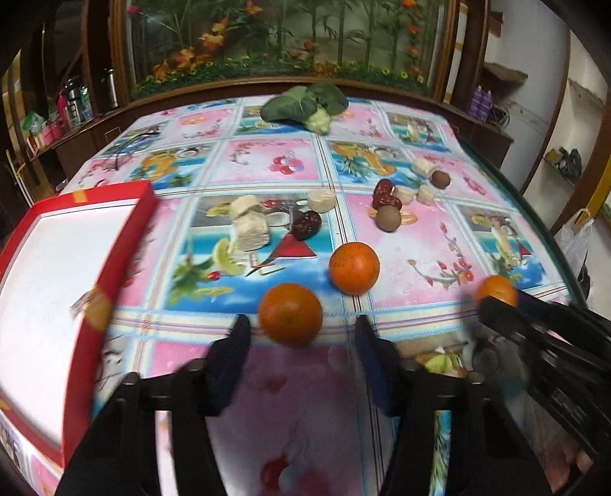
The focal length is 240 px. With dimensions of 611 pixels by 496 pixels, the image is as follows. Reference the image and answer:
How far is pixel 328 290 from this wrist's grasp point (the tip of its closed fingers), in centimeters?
3.4

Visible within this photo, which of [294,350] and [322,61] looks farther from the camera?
[322,61]

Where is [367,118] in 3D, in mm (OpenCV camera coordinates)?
(125, -270, 386)

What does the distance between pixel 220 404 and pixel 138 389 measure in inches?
1.21

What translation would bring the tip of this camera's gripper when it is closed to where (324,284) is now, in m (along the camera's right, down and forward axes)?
(0.015, -0.017, 0.028)

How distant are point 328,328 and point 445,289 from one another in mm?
101

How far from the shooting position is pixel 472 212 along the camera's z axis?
23.2 cm

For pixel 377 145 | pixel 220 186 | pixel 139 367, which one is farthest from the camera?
pixel 377 145

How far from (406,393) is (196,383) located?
0.239 feet

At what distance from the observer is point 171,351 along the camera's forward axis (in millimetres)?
121

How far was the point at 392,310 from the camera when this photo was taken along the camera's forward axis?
148 mm

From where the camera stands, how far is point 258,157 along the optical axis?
27.1cm

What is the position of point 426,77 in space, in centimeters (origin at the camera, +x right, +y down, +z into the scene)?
(68.7, -100.4, 88.0)

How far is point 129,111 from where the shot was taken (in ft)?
2.76

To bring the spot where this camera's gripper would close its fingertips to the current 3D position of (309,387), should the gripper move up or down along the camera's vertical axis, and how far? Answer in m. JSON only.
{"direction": "down", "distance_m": 0.036}

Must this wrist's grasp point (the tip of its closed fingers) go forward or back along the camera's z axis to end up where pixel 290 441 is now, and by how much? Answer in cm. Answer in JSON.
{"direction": "back", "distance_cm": 3.6}

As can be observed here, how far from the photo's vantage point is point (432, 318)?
14.4 centimetres

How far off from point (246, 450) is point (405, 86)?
145.4cm

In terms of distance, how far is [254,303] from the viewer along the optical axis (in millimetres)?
147

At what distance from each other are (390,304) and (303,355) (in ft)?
0.22

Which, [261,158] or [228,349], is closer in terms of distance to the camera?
[228,349]

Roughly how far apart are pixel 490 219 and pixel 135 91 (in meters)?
1.58

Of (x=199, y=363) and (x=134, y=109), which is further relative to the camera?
(x=134, y=109)

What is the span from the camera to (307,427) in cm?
10.0

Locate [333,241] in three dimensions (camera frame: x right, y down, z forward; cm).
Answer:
(2.4, -1.3, 18.5)

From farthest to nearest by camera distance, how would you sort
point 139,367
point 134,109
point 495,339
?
point 134,109 → point 495,339 → point 139,367

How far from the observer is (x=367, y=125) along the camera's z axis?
0.38 metres
